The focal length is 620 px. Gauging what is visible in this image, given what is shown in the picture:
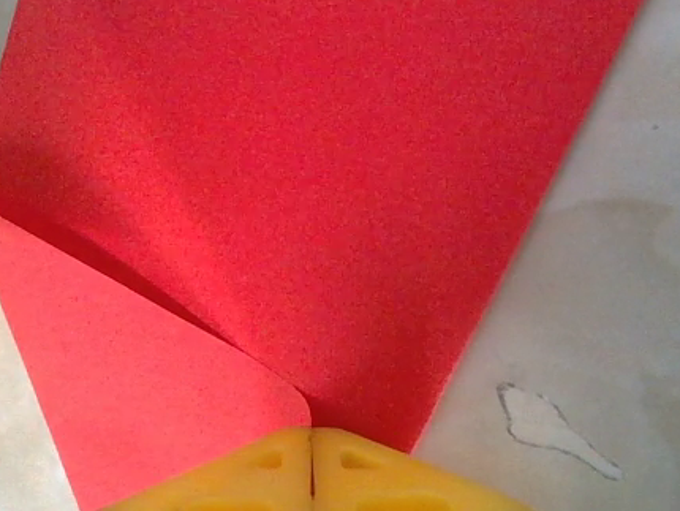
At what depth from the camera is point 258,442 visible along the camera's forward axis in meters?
0.085

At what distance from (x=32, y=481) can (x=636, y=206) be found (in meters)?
0.131

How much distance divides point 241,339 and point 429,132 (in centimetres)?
4.5

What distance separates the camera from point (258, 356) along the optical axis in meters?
0.100

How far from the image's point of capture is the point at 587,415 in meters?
0.080

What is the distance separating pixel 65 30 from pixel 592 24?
3.47 inches

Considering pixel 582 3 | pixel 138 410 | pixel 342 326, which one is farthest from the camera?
pixel 138 410

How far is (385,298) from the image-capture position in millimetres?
89

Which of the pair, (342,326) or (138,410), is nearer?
(342,326)

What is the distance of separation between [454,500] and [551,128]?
0.045 meters

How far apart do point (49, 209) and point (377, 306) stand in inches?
2.71

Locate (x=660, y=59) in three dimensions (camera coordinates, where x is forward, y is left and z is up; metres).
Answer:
(0.069, -0.035, 0.022)

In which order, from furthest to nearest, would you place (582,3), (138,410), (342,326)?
(138,410) → (342,326) → (582,3)

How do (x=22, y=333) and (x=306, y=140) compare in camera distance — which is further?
(x=22, y=333)

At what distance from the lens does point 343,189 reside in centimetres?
8.9

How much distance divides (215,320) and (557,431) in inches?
2.12

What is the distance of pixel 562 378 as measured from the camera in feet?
0.263

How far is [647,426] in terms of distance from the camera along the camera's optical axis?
0.077 meters

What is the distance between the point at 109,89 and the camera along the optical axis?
0.106m

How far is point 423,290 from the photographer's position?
8.6 centimetres

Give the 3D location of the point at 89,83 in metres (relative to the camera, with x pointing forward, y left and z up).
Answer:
(0.108, 0.045, 0.031)

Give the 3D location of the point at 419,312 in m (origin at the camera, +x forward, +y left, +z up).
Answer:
(0.087, -0.011, -0.008)

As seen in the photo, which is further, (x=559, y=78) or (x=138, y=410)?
(x=138, y=410)
